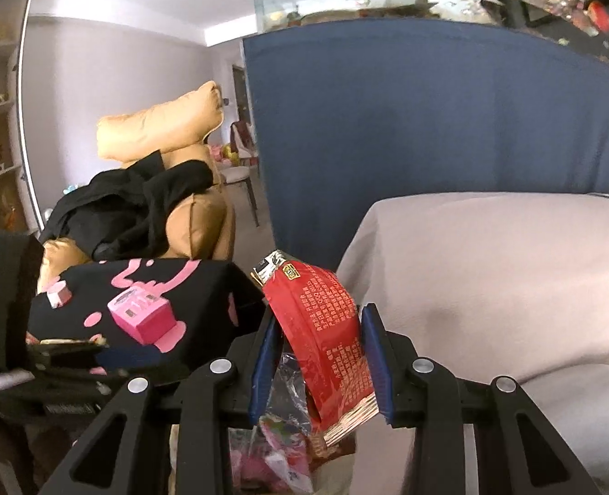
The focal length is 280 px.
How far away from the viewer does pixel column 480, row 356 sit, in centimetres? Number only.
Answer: 17
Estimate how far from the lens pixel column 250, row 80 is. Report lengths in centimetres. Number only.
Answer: 36
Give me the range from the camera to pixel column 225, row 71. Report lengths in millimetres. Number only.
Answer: 4429
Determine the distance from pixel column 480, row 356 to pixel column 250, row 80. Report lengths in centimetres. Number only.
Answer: 43
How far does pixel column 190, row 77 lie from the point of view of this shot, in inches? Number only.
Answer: 135
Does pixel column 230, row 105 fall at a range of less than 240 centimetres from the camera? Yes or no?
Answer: No
